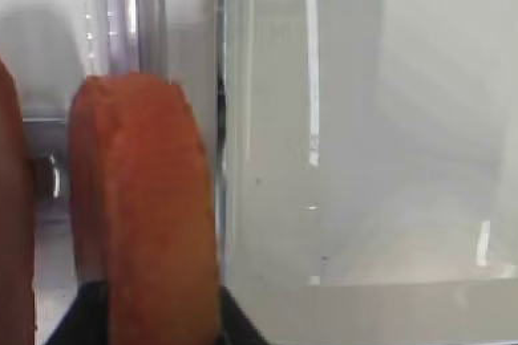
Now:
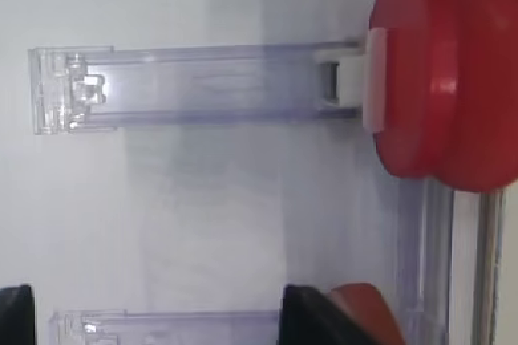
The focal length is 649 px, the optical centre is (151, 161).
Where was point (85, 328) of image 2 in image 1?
out of view
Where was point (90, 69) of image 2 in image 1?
out of view
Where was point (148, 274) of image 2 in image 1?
out of view
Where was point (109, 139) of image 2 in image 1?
out of view
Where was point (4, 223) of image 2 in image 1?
out of view
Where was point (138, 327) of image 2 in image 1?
out of view
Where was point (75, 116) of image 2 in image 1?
out of view
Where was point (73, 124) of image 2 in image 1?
out of view
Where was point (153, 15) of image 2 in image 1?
out of view
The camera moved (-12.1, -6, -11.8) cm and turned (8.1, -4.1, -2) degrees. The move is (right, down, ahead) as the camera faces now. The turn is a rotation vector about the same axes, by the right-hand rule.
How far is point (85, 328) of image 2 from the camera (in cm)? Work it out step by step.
Same point in image 1: out of view, so can't triangulate
Depth by eye ≈ 31.9 cm
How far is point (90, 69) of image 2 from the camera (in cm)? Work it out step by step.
Same point in image 1: out of view, so can't triangulate
Depth by eye ≈ 29.8 cm
